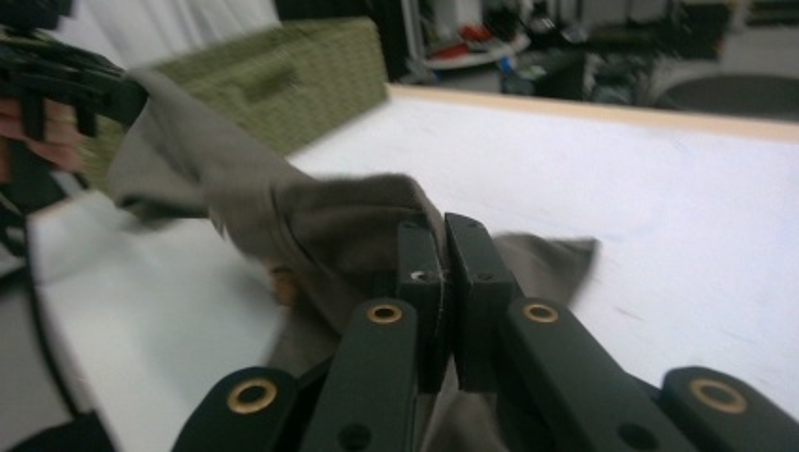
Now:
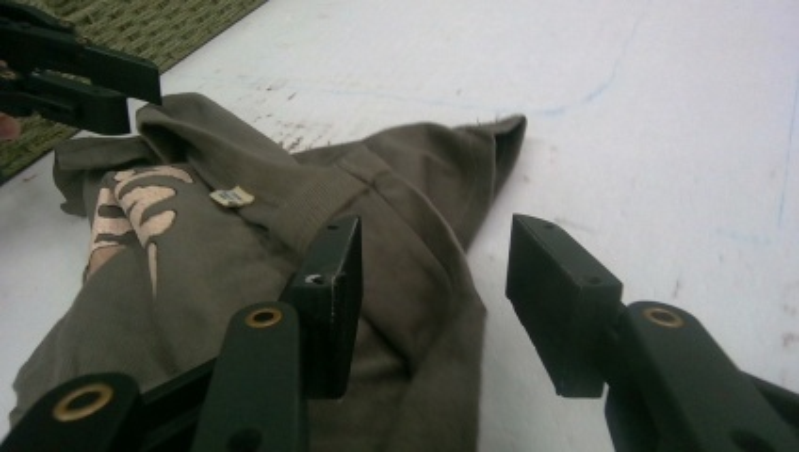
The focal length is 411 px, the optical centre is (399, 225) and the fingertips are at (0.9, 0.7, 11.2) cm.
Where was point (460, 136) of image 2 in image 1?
[552, 245]
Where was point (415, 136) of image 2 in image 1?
[522, 242]
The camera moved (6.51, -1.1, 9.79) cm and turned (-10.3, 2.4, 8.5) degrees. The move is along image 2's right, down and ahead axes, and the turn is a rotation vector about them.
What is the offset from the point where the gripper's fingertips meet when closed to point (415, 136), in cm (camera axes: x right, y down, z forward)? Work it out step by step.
Match in image 1: (522, 242)
Lens distortion: small
Without the rotation = (522, 242) rotated by (10.3, -2.4, -8.5) degrees = (501, 151)
Shift in x = 501 - 415 = 86 px
Pixels from centre = 501 - 399 = 102 px
Depth = (focal length · move right - pixels from centre · move ahead) / shift = (411 · 6.51 - 102 · 9.79) / 86 = (2675.61 - 998.58) / 86 = 1677.03 / 86 = 19.5 cm
Right of the camera = (x - centre x) · depth / focal length = (415 - 399) · 19.5 / 411 = 0.8 cm
Down from the camera = (y - centre y) · depth / focal length = (136 - 225) · 19.5 / 411 = -4.2 cm
Offset = (right, down, depth) - fingertips = (0.8, -4.2, 19.5) - (0.9, 0.7, 11.2) = (-0.1, -4.9, 8.3) cm
Between the fingers? no
